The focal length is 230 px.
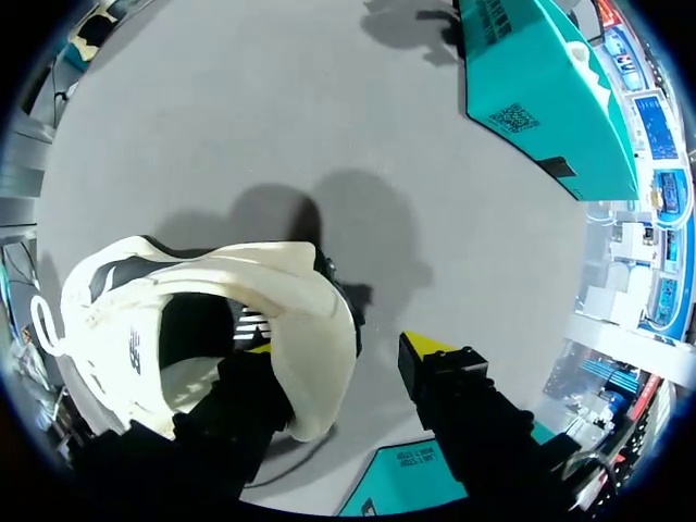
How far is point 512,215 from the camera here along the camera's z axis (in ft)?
0.702

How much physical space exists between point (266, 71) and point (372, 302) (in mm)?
229

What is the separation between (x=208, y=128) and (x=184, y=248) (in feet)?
0.337

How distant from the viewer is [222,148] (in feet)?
0.499

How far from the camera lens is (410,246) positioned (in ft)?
0.625

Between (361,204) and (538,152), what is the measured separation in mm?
234

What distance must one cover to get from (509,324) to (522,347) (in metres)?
0.066

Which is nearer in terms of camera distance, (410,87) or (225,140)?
(225,140)

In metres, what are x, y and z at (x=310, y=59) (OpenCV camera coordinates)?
(-0.040, -0.178, 0.157)

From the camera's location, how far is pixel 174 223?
0.488ft

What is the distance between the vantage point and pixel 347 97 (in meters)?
0.169

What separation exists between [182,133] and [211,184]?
6.4cm

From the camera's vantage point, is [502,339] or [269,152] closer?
[269,152]

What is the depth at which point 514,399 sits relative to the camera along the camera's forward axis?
256 mm

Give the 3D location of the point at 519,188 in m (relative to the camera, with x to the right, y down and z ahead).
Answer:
(0.196, -0.073, 0.214)

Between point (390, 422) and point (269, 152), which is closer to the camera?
point (269, 152)

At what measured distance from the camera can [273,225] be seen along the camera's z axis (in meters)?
0.167

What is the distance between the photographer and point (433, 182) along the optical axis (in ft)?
0.624

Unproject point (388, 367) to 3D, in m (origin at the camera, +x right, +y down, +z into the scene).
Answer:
(0.034, 0.110, 0.197)

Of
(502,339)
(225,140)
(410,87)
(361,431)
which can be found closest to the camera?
(225,140)

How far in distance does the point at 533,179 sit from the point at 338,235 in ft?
0.848

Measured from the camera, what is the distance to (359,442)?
0.201 m

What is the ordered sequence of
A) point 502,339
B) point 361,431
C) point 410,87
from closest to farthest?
point 410,87 < point 361,431 < point 502,339
